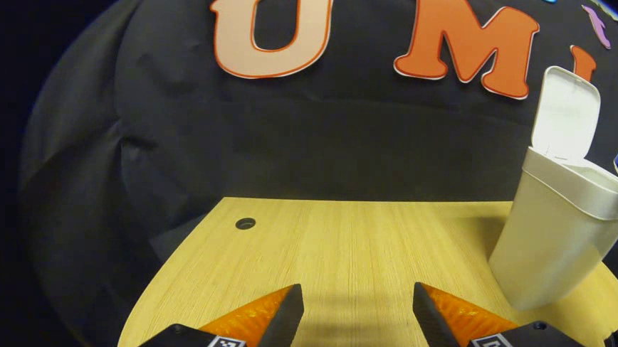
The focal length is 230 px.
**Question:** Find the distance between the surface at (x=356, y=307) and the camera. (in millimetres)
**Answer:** 270 millimetres

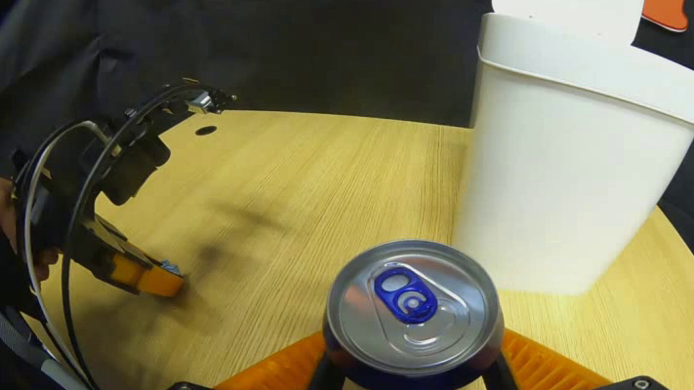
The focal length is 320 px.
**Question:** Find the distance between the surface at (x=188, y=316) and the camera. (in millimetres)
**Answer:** 267 millimetres

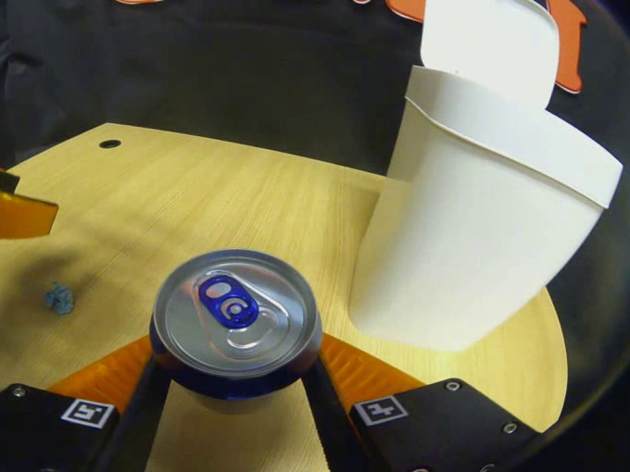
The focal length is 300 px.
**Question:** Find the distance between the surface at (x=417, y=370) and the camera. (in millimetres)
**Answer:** 272 millimetres

